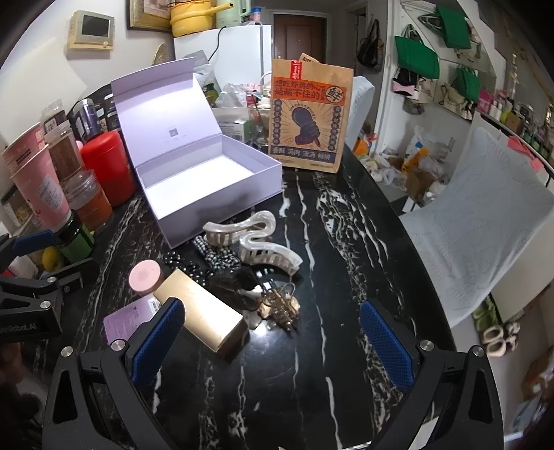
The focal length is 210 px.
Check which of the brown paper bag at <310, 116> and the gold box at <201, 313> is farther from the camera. the brown paper bag
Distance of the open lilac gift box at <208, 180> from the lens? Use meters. 0.418 m
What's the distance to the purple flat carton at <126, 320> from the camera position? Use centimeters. 19.8 cm
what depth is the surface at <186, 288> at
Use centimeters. 21.0 cm
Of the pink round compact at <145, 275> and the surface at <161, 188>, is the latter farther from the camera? yes
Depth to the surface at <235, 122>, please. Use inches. 19.3 in
